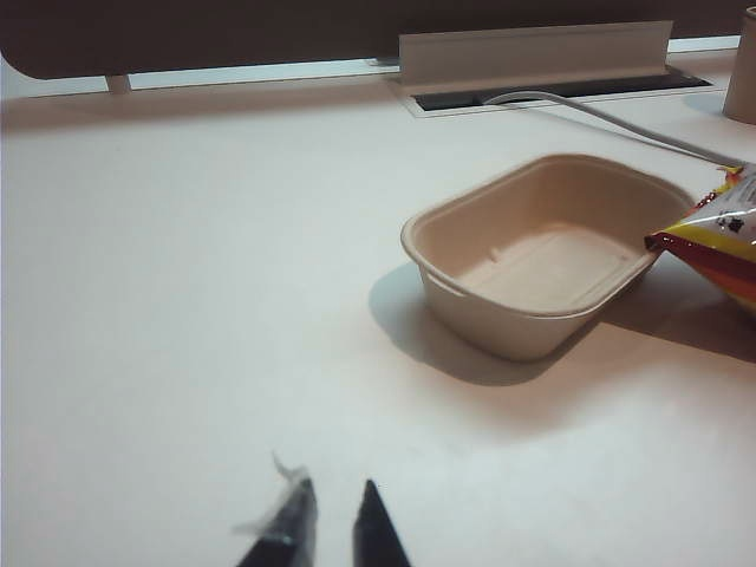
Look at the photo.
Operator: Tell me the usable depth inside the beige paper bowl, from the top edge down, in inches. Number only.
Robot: 1.8
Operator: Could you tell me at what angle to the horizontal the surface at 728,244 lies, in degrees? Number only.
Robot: 68
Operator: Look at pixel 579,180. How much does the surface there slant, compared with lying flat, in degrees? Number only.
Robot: 69
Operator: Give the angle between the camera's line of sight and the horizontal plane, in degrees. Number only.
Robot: 38
